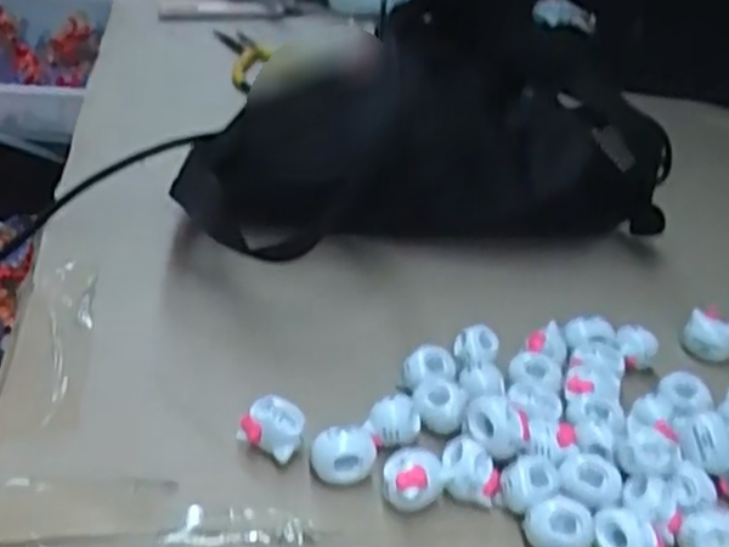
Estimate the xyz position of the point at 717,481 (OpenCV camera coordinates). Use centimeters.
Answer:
(15.0, 8.8, 38.3)

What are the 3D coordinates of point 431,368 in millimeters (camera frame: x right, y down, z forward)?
(31, 43, 408)

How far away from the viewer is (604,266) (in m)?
0.56

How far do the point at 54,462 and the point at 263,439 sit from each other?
82 mm

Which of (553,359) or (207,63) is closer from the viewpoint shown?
(553,359)

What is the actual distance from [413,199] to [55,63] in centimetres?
80.9

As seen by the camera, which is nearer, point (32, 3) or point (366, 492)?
point (366, 492)

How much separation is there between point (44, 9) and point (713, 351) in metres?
1.04

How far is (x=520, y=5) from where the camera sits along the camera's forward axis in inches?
33.64

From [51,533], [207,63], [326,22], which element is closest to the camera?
[51,533]

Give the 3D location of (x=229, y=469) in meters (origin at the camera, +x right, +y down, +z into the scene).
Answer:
(-0.054, 0.078, 0.356)

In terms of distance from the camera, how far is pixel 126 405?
1.255 feet

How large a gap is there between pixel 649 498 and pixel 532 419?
0.190 feet

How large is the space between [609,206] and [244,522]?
32.6cm

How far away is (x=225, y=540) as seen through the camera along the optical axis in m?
0.33

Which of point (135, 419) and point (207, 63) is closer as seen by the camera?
point (135, 419)

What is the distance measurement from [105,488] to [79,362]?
0.256ft

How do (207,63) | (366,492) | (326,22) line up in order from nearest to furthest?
(366,492) → (207,63) → (326,22)

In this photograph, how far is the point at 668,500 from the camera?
36.0cm

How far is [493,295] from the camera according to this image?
0.52 m

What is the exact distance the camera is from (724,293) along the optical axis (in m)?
0.57

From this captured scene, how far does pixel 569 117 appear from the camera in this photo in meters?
0.55

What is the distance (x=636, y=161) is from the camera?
0.55 meters
